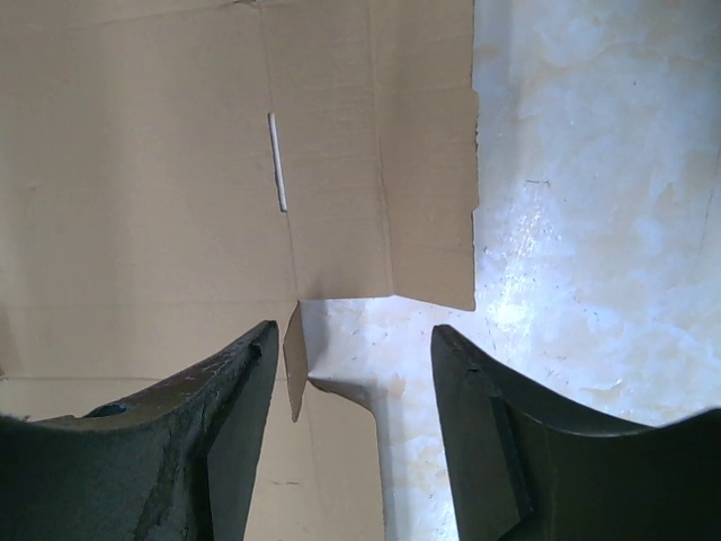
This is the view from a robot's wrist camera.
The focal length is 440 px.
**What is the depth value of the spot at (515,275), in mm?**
Maybe 276 millimeters.

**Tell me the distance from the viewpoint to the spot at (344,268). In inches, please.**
Roughly 11.3 inches from the viewpoint.

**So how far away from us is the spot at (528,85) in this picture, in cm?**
That's 24.1 centimeters.

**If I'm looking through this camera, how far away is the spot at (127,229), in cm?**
Close to 29.9 centimeters.

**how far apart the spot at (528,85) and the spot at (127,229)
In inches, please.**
10.5 inches

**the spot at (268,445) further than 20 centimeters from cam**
yep

